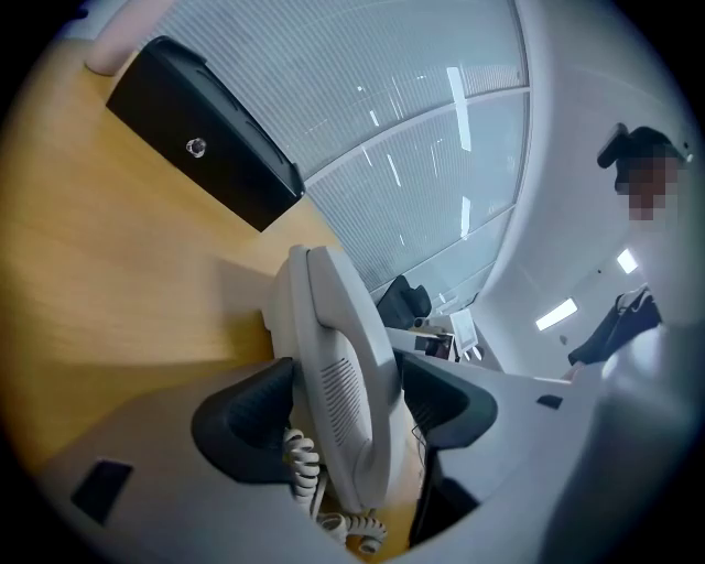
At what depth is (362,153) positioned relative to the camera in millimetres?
642

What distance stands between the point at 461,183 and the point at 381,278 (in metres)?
0.938

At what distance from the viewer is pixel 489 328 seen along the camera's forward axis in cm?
310.7

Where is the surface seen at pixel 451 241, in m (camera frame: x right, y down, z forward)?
(0.884, -0.340, 1.337)

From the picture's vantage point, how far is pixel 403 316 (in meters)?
1.161

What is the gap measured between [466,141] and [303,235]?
1073 mm

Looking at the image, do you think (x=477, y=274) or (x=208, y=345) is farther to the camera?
(x=477, y=274)

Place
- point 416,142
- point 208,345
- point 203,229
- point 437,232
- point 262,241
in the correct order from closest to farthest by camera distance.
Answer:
point 208,345
point 203,229
point 262,241
point 416,142
point 437,232

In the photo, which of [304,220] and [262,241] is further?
[304,220]

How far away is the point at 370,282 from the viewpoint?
1.418m

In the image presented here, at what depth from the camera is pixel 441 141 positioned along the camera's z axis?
656 millimetres

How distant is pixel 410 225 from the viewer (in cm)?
105.7

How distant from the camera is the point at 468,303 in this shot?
11.163 ft

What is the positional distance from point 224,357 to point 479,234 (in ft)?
6.370

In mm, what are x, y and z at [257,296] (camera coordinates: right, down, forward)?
(-89, 16, 144)

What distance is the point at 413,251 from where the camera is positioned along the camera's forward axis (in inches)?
50.49

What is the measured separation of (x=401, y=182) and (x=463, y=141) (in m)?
0.458

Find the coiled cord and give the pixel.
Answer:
[302,469]

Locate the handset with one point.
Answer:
[381, 360]
